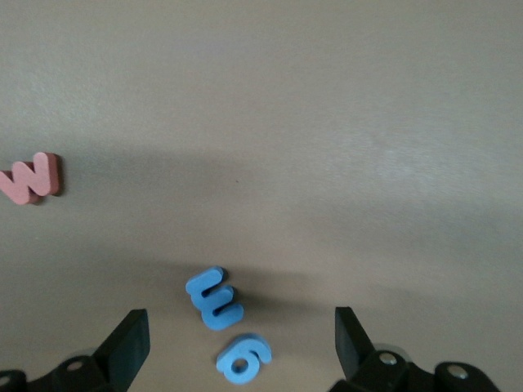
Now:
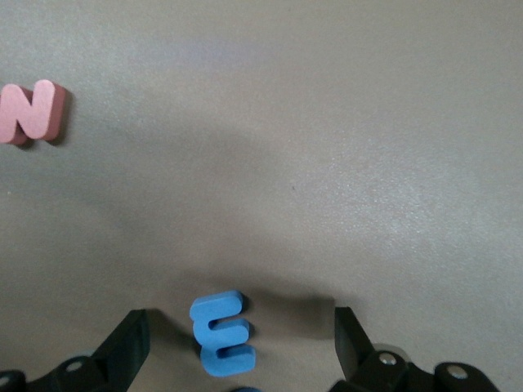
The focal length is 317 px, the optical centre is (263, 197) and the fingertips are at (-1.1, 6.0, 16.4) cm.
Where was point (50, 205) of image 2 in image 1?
[67, 239]
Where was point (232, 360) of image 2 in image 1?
[225, 316]
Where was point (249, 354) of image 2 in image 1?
[237, 308]
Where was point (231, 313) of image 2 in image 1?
[215, 282]
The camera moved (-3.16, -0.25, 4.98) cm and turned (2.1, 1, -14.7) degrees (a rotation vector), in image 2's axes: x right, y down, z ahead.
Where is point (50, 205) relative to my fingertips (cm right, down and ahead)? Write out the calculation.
Match in image 1: (67, 239)
Lens distortion: small
Without the rotation = (67, 239) rotated by (-2.1, -1, 14.7) degrees = (53, 199)
Parallax in y = 199 - 205 = -6 px, too small to triangulate
Depth ~ 14.5 cm
Right of the camera ~ -9.9 cm
Down from the camera ~ 0.4 cm
Offset = (right, down, depth) - fingertips = (-9.9, 0.4, 14.5) - (-1.1, 6.0, 16.4) = (-8.8, -5.6, -1.9) cm
Between the fingers? no
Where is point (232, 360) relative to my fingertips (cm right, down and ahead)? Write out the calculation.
Match in image 1: (225, 316)
Lens distortion: small
Without the rotation = (225, 316) rotated by (-2.1, -1, 14.7) degrees = (188, 315)
Parallax in y = 315 - 360 = -45 px
Pixels from centre = 315 - 197 = 118 px
Depth = (focal length * move down - pixels from centre * move ahead) / parallax = (317 * (-0.25) - 118 * 4.98) / (-45) = (-79.25 - 587.64) / (-45) = -666.89 / (-45) = 14.8 cm
Right of the camera = (x - centre x) * depth / focal length = (232 - 263) * 14.8 / 317 = -1.4 cm
Down from the camera = (y - centre y) * depth / focal length = (360 - 197) * 14.8 / 317 = 7.6 cm
Offset = (right, down, depth) - fingertips = (-1.4, 7.6, 14.8) - (-1.1, 6.0, 16.4) = (-0.3, 1.6, -1.6) cm
Between the fingers? maybe
